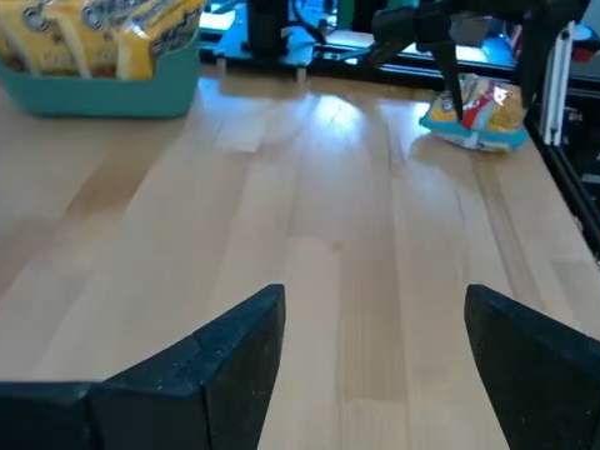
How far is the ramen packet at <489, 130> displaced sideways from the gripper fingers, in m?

About 0.160 meters to the right, I think.

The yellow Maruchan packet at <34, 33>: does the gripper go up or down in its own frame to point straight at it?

You'd move up.

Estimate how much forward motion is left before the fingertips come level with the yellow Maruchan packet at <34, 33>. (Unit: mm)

315 millimeters along the approach axis.

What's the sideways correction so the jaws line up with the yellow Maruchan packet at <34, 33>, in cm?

It comes to 29.3 centimeters to the left.

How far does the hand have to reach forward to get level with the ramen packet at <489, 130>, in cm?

36.7 centimeters from the fingertips.

